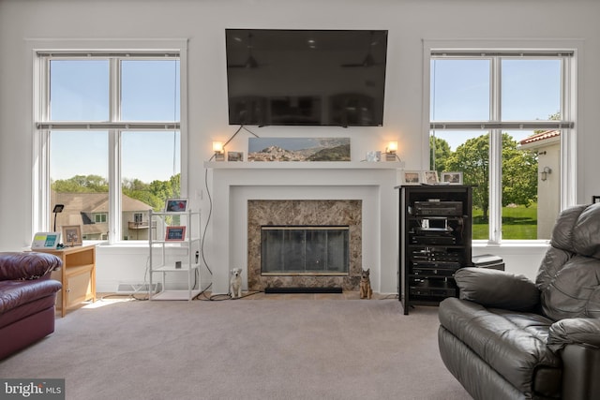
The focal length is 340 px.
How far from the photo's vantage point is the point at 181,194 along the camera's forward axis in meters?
4.14

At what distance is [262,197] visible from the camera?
4.14 metres

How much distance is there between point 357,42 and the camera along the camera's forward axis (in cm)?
394

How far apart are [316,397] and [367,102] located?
317 centimetres

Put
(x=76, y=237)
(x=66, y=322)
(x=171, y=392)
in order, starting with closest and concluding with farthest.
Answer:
(x=171, y=392)
(x=66, y=322)
(x=76, y=237)

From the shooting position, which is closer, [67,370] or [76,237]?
[67,370]

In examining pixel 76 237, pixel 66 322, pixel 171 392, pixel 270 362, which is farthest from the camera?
pixel 76 237

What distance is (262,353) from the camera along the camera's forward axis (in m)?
2.42

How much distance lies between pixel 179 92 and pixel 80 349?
296 cm

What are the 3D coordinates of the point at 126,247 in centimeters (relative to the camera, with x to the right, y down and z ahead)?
(-208, 57, 412)

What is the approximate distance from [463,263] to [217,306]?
2.50 metres

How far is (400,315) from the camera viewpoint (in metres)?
3.28

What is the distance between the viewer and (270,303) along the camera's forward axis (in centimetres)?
359

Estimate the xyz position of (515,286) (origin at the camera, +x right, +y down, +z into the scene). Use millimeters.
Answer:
(1235, 495, 1971)

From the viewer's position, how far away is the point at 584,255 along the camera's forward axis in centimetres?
198

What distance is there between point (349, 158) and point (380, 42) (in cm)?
136

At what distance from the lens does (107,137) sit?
425cm

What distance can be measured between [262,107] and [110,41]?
2006 millimetres

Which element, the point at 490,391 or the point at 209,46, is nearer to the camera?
the point at 490,391

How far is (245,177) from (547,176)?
3690mm

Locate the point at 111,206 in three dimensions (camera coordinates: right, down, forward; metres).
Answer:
(-2.33, 0.08, 4.24)

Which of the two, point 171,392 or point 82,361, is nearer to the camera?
point 171,392

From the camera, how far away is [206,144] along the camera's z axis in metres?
4.14
